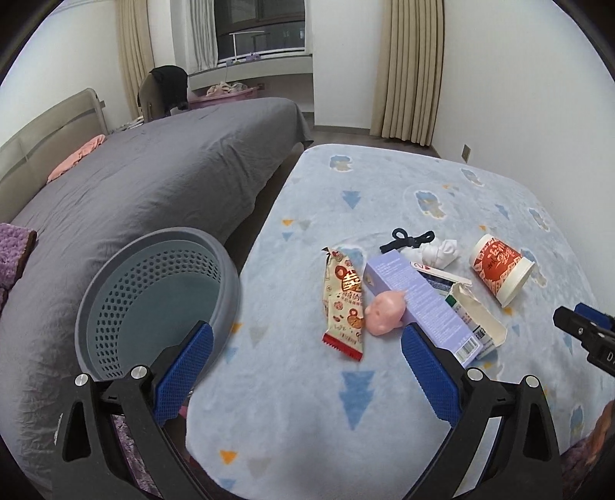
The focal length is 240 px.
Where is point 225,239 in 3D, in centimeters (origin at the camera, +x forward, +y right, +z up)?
(67.8, -24.7, 5.6)

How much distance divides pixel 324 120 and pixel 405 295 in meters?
2.097

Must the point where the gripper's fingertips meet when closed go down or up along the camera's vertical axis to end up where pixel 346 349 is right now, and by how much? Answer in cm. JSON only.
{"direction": "down", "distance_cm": 4.6}

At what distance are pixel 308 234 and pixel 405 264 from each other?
0.455 feet

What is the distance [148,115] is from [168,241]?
1932 millimetres

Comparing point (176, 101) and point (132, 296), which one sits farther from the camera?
point (176, 101)

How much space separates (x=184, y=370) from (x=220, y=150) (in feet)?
2.205

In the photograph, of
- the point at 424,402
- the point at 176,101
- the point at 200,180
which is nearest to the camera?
the point at 424,402

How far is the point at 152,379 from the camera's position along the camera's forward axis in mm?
60

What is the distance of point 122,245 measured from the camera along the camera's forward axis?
0.347 meters

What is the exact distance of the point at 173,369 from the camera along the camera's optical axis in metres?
0.068

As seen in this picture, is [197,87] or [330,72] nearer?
[330,72]

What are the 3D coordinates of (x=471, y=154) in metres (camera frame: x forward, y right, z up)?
(0.994, 0.912, 0.576)

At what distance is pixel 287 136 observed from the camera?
1.029 meters

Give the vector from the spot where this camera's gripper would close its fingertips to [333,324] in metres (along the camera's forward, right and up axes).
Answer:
(0.067, 0.022, -0.023)

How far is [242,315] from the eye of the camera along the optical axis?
0.240 m

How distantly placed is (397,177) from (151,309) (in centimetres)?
54.8

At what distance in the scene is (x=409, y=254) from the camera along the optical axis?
268 millimetres

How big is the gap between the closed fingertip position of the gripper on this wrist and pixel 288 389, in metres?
0.102

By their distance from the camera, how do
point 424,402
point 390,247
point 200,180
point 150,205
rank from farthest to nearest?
point 200,180 > point 150,205 > point 390,247 > point 424,402

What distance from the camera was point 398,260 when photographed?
246 mm

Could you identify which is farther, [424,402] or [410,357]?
[424,402]

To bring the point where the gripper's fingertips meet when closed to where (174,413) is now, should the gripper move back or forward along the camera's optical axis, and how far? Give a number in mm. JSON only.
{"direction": "back", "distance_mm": 69}

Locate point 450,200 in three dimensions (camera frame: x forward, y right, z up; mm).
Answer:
(385, 273, 109)

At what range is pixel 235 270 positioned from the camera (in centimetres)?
27.2

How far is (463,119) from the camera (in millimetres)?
1023

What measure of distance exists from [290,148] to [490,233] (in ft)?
3.338
